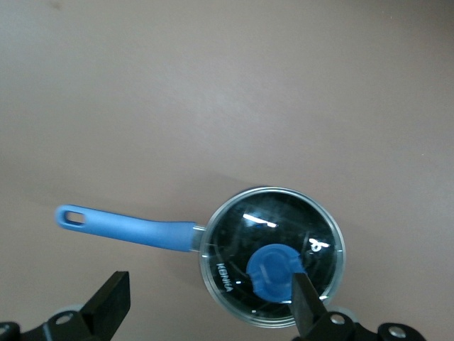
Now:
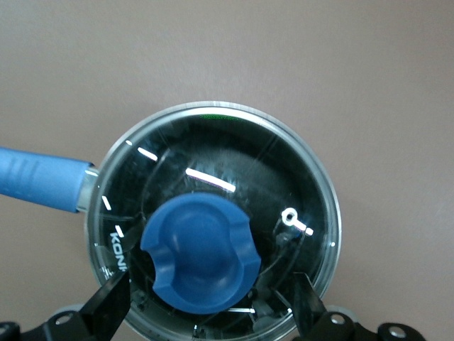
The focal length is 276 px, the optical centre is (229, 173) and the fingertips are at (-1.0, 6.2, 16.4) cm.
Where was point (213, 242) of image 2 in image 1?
[281, 266]
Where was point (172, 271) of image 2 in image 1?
[262, 282]
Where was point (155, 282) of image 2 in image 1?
[254, 288]
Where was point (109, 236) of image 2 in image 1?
[216, 265]
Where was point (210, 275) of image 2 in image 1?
[281, 283]
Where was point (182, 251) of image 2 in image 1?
[267, 272]
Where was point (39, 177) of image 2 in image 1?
[171, 235]
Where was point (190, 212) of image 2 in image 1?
[269, 253]
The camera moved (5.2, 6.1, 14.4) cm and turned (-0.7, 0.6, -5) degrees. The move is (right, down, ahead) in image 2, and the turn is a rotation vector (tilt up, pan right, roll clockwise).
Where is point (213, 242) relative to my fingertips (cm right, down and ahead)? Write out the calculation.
Match in image 1: (281, 266)
Lens distortion: small
Without the rotation = (281, 266) rotated by (0.7, -0.6, 5) degrees = (270, 266)
Disparity in x = 270 - 213 = 57 px
Pixels from centre = 270 - 229 = 41 px
Depth = (focal length * move right - pixels from centre * move ahead) / disparity = (276 * 5.2 - 41 * 14.4) / 57 = (1435.2 - 590.4) / 57 = 844.8 / 57 = 14.8 cm
Right of the camera = (x - centre x) * depth / focal length = (213 - 229) * 14.8 / 276 = -0.9 cm
Down from the camera = (y - centre y) * depth / focal length = (242 - 173) * 14.8 / 276 = 3.7 cm
From the fingertips = (right, down, depth) - fingertips = (-0.9, 3.7, 14.8) - (-1.0, 6.2, 16.4) = (0.1, -2.5, -1.6) cm
Between the fingers? no
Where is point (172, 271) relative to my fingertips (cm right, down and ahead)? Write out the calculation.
Match in image 1: (262, 282)
Lens distortion: small
Without the rotation = (262, 282) rotated by (0.7, -0.6, 5) degrees = (250, 280)
Disparity in x = 250 - 172 = 78 px
Pixels from centre = 250 - 229 = 21 px
Depth = (focal length * move right - pixels from centre * move ahead) / disparity = (276 * 5.2 - 21 * 14.4) / 78 = (1435.2 - 302.4) / 78 = 1132.8 / 78 = 14.5 cm
Right of the camera = (x - centre x) * depth / focal length = (172 - 229) * 14.5 / 276 = -3.0 cm
Down from the camera = (y - centre y) * depth / focal length = (271 - 173) * 14.5 / 276 = 5.1 cm
From the fingertips = (right, down, depth) - fingertips = (-3.0, 5.1, 14.5) - (-1.0, 6.2, 16.4) = (-2.0, -1.1, -1.9) cm
Between the fingers? maybe
